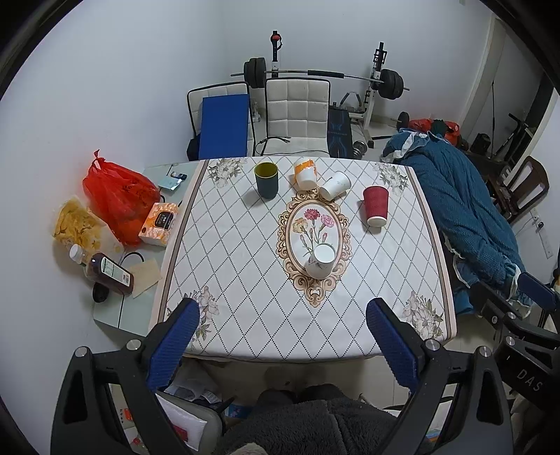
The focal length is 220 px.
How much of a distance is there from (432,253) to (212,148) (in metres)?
1.216

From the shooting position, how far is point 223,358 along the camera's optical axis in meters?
0.476

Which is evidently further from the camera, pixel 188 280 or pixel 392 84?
pixel 392 84

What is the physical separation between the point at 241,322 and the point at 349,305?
280mm

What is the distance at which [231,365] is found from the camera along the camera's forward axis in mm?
1019

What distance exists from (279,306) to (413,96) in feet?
8.956

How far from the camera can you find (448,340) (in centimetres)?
43.9

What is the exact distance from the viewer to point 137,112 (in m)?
0.662

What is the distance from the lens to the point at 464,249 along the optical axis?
946 mm

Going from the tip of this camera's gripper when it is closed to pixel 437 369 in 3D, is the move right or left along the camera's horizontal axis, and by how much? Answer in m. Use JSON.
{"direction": "right", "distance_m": 0.057}

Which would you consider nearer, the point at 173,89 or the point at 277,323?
the point at 277,323

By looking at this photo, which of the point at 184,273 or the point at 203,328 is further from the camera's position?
the point at 184,273

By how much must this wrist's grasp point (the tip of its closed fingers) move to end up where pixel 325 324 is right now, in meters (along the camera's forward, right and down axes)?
(0.365, 0.110, 0.180)

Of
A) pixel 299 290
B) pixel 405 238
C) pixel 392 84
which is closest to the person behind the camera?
pixel 299 290

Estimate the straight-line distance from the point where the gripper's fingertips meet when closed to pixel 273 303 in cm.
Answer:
41.8

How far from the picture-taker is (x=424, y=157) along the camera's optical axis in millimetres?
1386

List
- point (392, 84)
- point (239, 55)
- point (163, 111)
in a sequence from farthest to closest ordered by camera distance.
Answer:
point (239, 55), point (392, 84), point (163, 111)

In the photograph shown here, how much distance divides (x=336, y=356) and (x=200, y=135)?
1.424m

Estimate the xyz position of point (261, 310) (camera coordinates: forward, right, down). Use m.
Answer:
(0.518, -0.049, 0.183)

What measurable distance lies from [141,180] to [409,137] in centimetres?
190.9

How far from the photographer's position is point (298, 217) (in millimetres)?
654

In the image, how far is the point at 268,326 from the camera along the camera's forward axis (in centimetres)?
49.8

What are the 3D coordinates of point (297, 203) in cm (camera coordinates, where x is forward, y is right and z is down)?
(68.0, 5.1, -10.9)

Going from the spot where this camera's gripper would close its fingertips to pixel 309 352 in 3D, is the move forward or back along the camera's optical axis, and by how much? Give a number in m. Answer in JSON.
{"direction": "forward", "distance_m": 0.330}

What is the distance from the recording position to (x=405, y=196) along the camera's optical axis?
692 millimetres

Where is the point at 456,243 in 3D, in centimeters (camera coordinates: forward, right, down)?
(101.2, 109.4, 3.4)

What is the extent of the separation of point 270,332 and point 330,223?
1.175 feet
